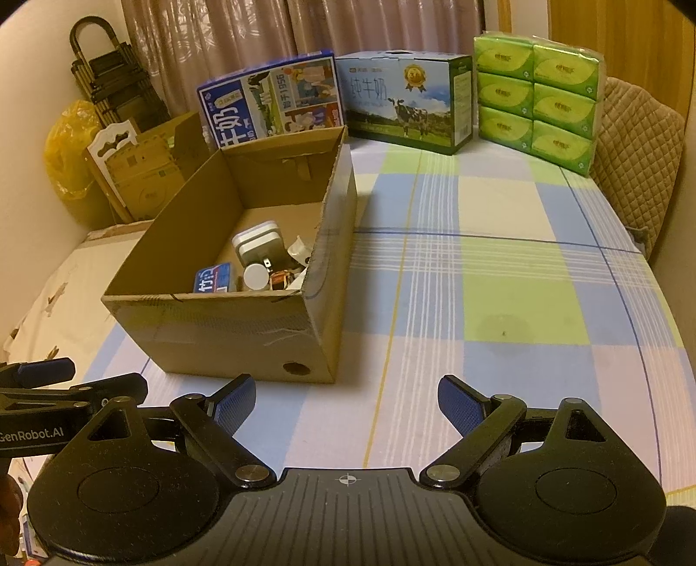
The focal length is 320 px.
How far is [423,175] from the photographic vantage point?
54.5cm

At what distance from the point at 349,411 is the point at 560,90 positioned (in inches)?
25.16

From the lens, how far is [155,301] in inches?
9.27

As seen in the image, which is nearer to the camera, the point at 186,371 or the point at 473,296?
the point at 186,371

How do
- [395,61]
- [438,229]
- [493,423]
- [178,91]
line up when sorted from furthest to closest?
[178,91] > [395,61] > [438,229] > [493,423]

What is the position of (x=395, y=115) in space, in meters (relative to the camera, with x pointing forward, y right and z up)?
(0.594, 0.102, 0.384)

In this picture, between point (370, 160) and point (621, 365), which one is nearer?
point (621, 365)

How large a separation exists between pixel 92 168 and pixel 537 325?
1.652m

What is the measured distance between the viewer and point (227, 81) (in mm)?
499

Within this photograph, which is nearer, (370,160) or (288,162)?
(288,162)

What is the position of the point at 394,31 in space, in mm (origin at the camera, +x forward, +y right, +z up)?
(1087, 219, 1217)

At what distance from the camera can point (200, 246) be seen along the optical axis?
428 millimetres

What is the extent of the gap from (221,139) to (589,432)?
726mm

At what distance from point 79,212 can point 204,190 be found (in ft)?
4.725

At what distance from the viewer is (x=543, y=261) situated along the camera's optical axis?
37.1 cm

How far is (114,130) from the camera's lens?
1109mm

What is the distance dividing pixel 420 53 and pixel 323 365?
1.994ft

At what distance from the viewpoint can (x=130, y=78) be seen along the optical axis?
4.158 ft

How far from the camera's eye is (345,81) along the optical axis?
0.598 m

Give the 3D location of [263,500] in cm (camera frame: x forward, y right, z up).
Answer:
(4.9, -1.5, -3.6)

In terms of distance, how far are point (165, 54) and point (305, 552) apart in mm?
2185

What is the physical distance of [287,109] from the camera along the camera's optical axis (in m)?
0.568

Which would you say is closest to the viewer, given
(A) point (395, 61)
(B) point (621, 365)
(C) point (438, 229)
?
(B) point (621, 365)
